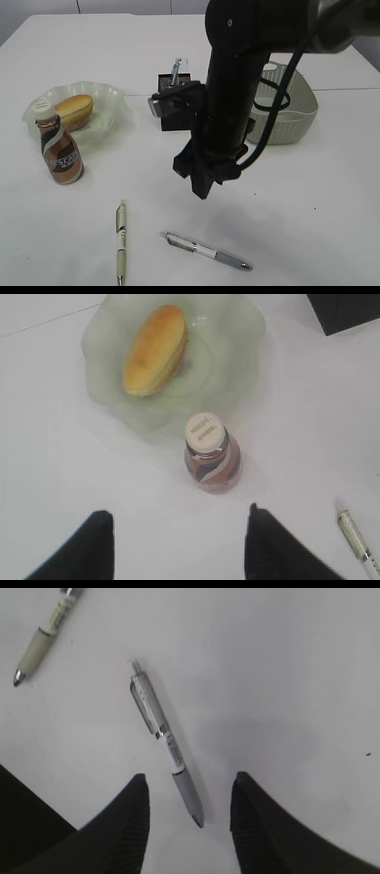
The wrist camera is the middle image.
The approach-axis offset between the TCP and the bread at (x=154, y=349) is 0.380 m.
